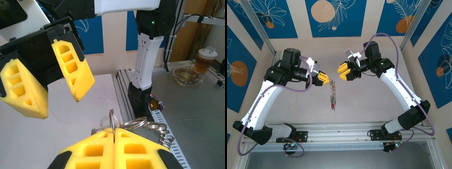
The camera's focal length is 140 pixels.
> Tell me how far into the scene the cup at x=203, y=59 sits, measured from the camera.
About 29.7 inches.
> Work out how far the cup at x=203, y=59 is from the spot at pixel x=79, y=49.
My estimate is 32.4 inches.
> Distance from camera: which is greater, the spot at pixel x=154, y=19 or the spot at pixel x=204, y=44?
My answer is the spot at pixel x=204, y=44.
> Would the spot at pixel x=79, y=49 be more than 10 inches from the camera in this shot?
no
